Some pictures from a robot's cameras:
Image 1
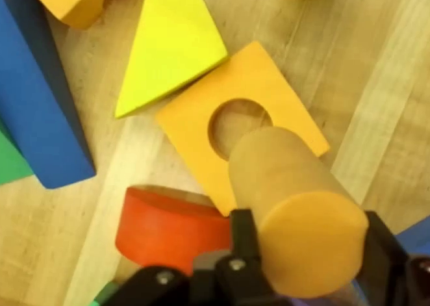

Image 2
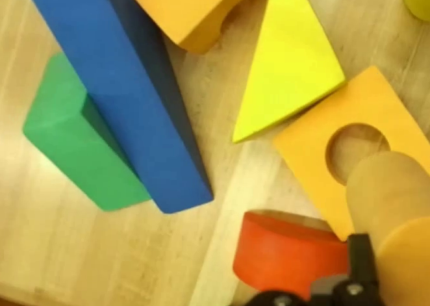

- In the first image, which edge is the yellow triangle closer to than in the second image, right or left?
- Left.
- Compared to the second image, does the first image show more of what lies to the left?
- No.
